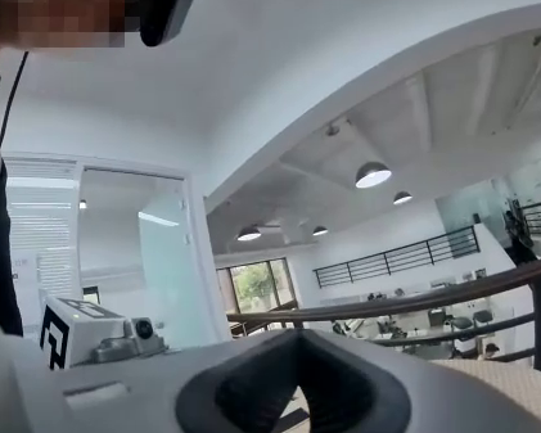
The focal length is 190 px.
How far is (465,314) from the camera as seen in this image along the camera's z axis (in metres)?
4.078

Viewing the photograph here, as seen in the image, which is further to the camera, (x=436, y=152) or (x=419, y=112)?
(x=436, y=152)

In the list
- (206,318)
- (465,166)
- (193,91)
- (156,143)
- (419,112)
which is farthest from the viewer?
(465,166)

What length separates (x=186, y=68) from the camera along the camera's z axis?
209.4 cm

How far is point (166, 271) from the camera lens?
1612 mm

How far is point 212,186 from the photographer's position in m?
2.006

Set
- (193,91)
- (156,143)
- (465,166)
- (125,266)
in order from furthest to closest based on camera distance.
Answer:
(465,166), (193,91), (156,143), (125,266)

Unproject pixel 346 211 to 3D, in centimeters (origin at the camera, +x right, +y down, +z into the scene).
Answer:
(294.8, -23.3, 718.4)

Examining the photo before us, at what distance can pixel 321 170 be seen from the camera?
5310 millimetres

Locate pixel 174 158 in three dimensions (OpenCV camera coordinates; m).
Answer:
(-1.008, -0.606, 1.945)

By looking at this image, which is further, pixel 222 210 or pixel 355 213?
pixel 355 213

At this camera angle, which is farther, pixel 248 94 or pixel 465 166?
pixel 465 166

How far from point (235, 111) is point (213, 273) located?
1618mm

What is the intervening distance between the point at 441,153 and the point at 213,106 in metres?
6.903

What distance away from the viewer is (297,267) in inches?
308.19

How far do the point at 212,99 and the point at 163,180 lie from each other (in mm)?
1264

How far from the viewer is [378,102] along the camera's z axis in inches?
128.79

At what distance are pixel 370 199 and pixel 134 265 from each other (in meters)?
7.119

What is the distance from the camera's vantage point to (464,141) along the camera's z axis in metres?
4.332

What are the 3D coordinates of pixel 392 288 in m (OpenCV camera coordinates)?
(4.463, 2.636, 5.938)

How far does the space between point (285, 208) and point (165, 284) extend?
216.19 inches

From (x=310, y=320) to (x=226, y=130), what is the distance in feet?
6.291

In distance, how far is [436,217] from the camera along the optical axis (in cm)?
520.9
